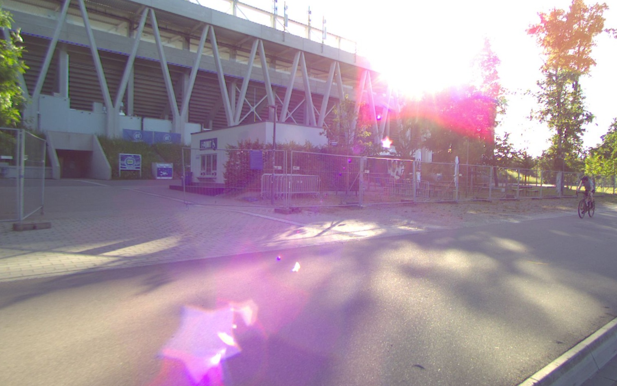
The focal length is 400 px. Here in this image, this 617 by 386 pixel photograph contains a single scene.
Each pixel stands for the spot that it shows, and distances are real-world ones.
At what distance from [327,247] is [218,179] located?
19757 millimetres

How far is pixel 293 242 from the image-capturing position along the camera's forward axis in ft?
25.9

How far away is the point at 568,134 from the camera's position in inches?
1718

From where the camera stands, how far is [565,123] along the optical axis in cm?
3832

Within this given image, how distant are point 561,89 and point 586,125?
7949 mm

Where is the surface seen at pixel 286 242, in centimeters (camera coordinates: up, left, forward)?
(-93, 44, 803)

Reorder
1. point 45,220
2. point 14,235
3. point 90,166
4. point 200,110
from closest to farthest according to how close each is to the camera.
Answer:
1. point 14,235
2. point 45,220
3. point 90,166
4. point 200,110

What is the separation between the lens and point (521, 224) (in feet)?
38.7

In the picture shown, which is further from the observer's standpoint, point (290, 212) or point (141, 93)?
point (141, 93)

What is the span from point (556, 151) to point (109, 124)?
163 feet

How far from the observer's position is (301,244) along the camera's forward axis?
7.76 meters

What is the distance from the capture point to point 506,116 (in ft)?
157

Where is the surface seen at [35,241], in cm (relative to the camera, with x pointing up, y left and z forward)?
(-81, 477, 734)

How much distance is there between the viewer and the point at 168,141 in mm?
52983

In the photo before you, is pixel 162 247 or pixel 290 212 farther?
pixel 290 212

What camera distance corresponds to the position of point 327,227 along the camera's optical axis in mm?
9975

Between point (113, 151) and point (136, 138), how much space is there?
8.86 meters

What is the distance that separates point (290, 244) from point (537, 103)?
143ft

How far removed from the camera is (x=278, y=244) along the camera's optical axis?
7650 mm

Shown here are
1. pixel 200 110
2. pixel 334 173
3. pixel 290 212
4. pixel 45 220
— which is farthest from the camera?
pixel 200 110

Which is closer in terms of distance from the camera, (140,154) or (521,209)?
(521,209)

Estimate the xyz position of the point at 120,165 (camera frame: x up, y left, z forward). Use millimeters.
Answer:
(2522, 17762, 39159)

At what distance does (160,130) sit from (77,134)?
496 inches
